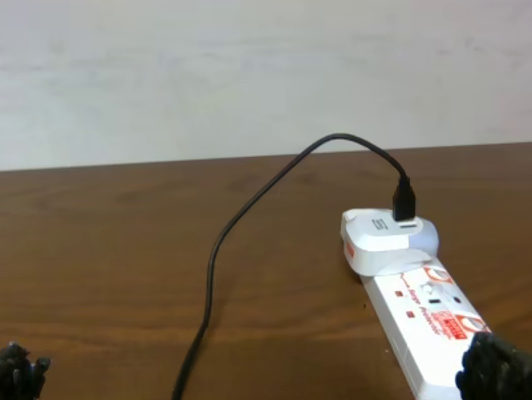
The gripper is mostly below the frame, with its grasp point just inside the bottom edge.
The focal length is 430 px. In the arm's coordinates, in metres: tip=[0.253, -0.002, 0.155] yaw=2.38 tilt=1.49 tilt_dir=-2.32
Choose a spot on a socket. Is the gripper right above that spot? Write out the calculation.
Socket: pixel (433, 324)
Spot straight below the gripper: below the picture
Offset right in the picture ~ 0.123 m
Offset up in the picture ~ 0.155 m
Picture right, in the arm's axes = (cos(yaw), sin(yaw)) = (cos(2.38), sin(2.38)) = (-0.724, 0.690)
Picture up, in the arm's axes = (-sin(yaw), cos(yaw)) = (-0.690, -0.724)
Move = offset right * picture right + offset up * picture up = 0.123 * (-0.724, 0.690) + 0.155 * (-0.690, -0.724) = (-0.196, -0.027) m
New position = tip + move = (0.253, -0.002) + (-0.196, -0.027) = (0.057, -0.029) m
Distance to move = sqrt((-0.196)**2 + (-0.027)**2) = 0.198 m
Lined up (within 0.02 m)? 0.198 >= 0.02, so no
